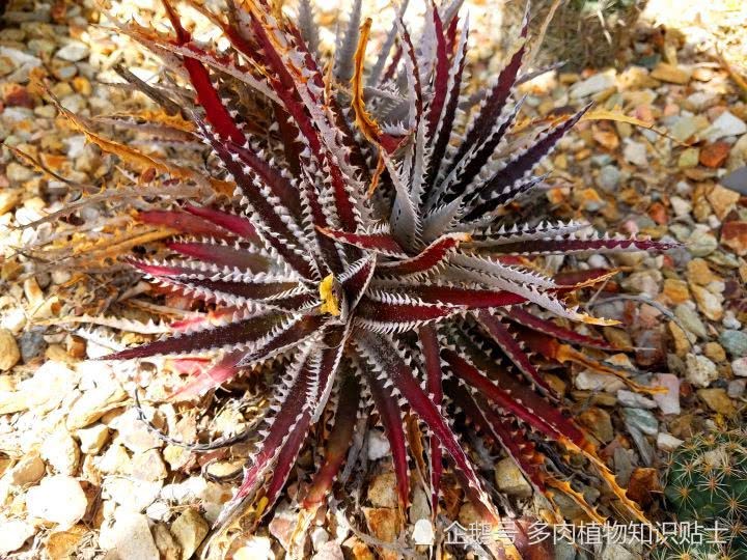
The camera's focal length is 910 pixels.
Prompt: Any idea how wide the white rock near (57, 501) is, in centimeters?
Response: 2.6

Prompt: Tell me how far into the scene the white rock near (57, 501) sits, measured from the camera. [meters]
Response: 0.498

